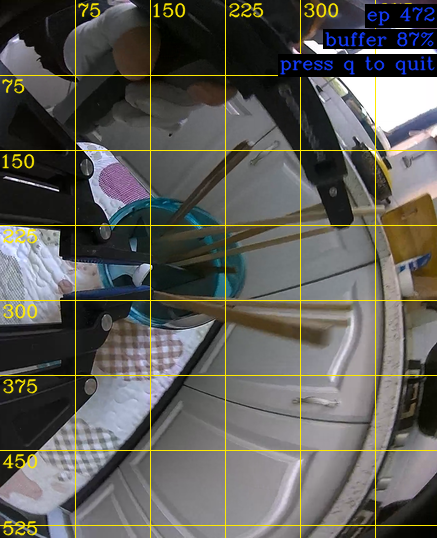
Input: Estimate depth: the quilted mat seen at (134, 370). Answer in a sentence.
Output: The camera is 0.24 meters from the quilted mat seen at (134, 370).
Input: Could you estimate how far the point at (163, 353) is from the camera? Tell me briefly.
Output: Somewhere near 0.27 meters.
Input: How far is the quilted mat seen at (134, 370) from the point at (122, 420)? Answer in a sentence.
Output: My estimate is 0.08 meters.
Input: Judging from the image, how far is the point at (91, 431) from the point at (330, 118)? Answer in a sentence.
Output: My estimate is 1.25 meters.
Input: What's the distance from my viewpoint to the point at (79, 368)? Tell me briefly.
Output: Around 0.06 meters.
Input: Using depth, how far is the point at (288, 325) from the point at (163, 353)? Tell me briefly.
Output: Estimated: 0.23 meters.
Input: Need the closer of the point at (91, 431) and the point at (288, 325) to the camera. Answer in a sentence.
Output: I'd say the point at (288, 325).
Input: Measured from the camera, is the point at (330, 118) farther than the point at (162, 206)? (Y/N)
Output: Y
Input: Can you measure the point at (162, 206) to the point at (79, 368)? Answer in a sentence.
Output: The distance is about 0.16 meters.
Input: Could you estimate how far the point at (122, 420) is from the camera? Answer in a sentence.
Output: That's 0.21 meters.
